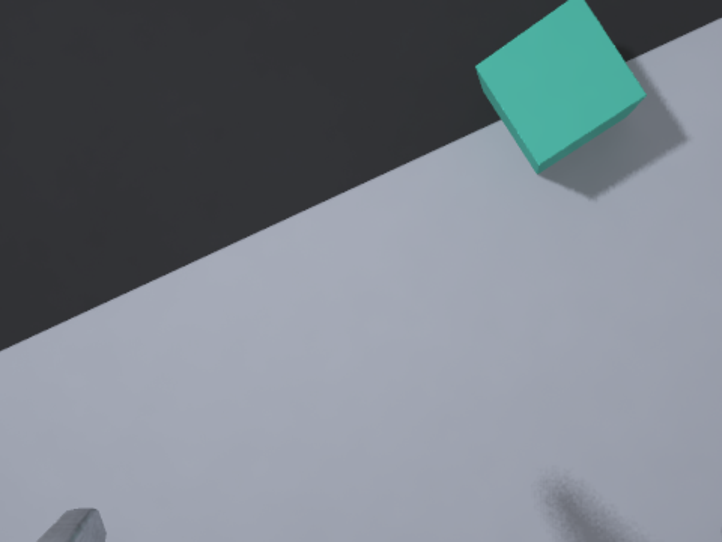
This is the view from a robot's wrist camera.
Which one's nearer, pixel (41, 318) or the cube @ (560, 85)?
the cube @ (560, 85)
Which one's nearer, pixel (670, 527) or pixel (103, 2)?
pixel (670, 527)
Which one's nearer, pixel (409, 414) or pixel (140, 479)?
pixel (409, 414)
Checking: how far is pixel (462, 389) from my camera right now (cm)? No need to be exact. Spell it out.
twenty-four centimetres
